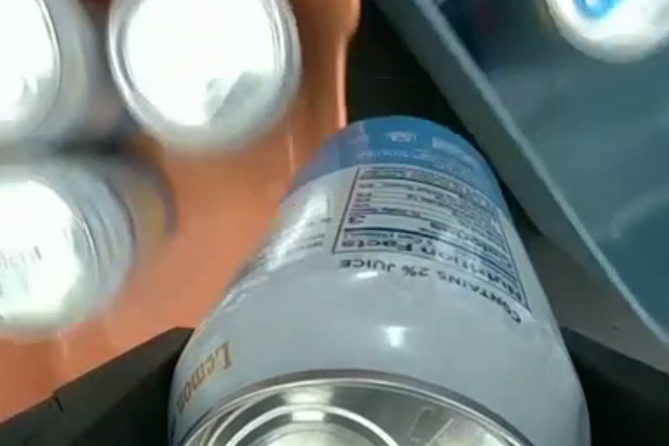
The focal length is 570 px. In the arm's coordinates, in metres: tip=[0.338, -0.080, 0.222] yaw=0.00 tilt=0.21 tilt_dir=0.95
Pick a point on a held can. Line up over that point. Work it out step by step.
Held can: pixel (385, 340)
Where the gripper would land: (363, 356)
Error right in the image ≈ -0.006 m (measured in the arm's xy plane; from this camera angle, the point appears right of the landing spot)
Error up in the image ≈ 0.015 m
Image right, in the arm's axes = (cos(yaw), sin(yaw)) = (cos(0.00), sin(0.00)) = (1.000, 0.000)
Image up, in the arm's axes = (-sin(yaw), cos(yaw)) = (0.000, 1.000)
Move = error right × image right + error up × image up = -0.006 × (1.000, 0.000) + 0.015 × (0.000, 1.000) = (-0.006, 0.015) m
Goal = tip + move = (0.338, -0.080) + (-0.006, 0.015) = (0.332, -0.065) m
Length of the move = √((-0.006)² + 0.015²) = 0.016 m
Lined up already (within 0.02 m)? 0.016 < 0.02, so yes
